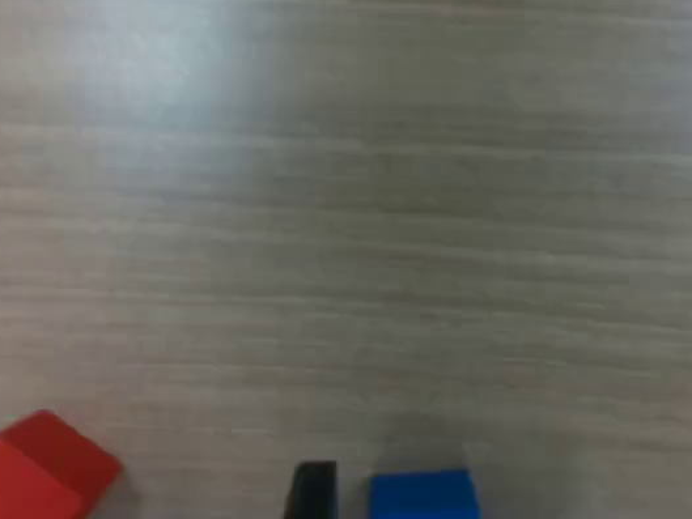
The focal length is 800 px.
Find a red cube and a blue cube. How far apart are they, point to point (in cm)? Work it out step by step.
Red cube: at (42, 472), depth ≈ 18.1 cm
Blue cube: at (444, 493), depth ≈ 18.8 cm
Difference in the image plane ≈ 9.0 cm
Depth difference = 18.8 − 18.1 = 0.7 cm
Straight-line distance = √(difference in the image plane² + depth difference²) = √(9.0² + 0.7²) = 9.0 cm
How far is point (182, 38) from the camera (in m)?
0.205
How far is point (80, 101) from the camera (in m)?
0.205
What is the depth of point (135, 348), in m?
0.205
